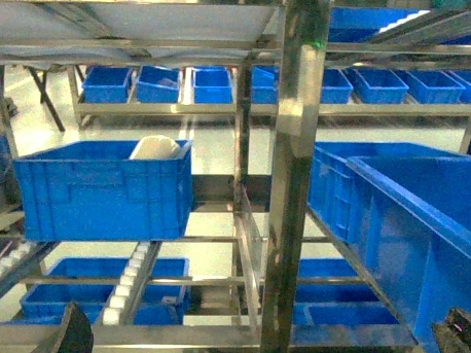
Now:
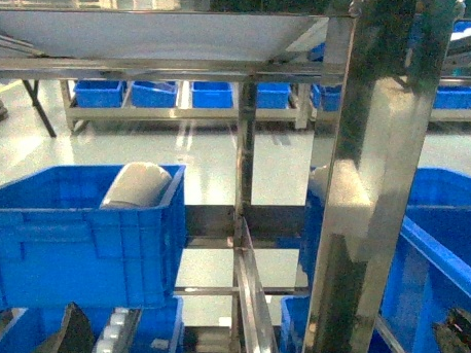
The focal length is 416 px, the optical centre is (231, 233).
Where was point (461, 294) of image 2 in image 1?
[390, 203]
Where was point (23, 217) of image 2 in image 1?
[70, 166]
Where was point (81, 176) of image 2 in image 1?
[104, 150]
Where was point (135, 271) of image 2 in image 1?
[156, 210]
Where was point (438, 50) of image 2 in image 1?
[326, 22]
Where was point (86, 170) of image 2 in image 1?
[108, 144]
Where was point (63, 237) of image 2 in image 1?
[101, 182]
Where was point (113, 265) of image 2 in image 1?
[139, 205]
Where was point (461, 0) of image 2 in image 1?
out of view
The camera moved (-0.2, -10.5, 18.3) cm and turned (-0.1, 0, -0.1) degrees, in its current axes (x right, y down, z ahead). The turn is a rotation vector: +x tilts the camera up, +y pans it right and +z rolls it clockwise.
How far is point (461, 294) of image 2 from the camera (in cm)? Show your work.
In image 1: (390, 203)
Lens distortion: small
Corrected for the turn = (390, 203) rotated by (0.1, 0, 0.1) degrees = (390, 203)
Shift in y = 203 − 294 = -91 px
Pixels from centre = 203 − 233 = -30 px
Depth = (focal length × move down − pixels from centre × move ahead) ÷ shift = (416 × (-10.5) − (-30) × 18.3) ÷ (-91) = (-4368 − (-549)) ÷ (-91) = -3819 ÷ (-91) = 42.0 cm
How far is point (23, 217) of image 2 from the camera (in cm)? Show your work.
In image 1: (70, 166)
Lens distortion: small
Corrected for the turn = (70, 166) rotated by (0.1, 0, 0.1) degrees = (70, 165)
Shift in y = 165 − 217 = -52 px
Pixels from centre = 165 − 233 = -68 px
Depth = (focal length × move down − pixels from centre × move ahead) ÷ shift = (416 × (-10.5) − (-68) × 18.3) ÷ (-52) = (-4368 − (-1244.4)) ÷ (-52) = -3123.6 ÷ (-52) = 60.1 cm
